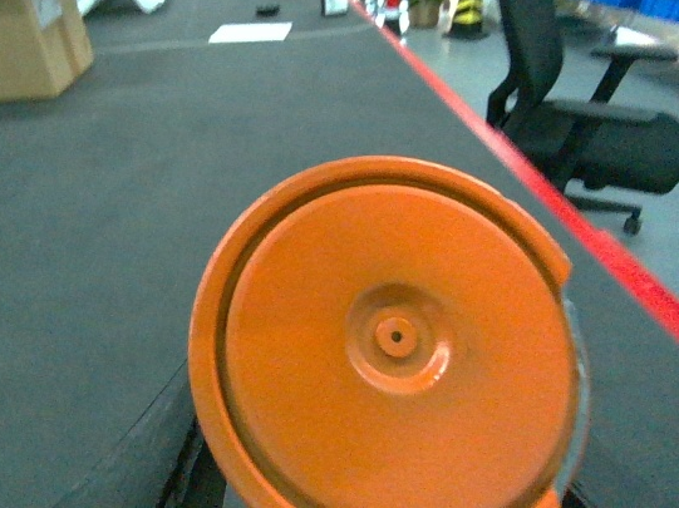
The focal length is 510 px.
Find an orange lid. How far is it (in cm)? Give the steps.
Position in the image: (382, 356)
Edges: (191, 332), (569, 332)
Apparent span = 569 − 191 = 378 px
Real span ≈ 4.9 cm
Distance from the camera = focal length × real span ÷ apparent span = 510 × 4.9 ÷ 378 = 6.6 cm
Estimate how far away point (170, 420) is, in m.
0.069
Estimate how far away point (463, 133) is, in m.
0.800
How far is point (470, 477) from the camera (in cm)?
6.4
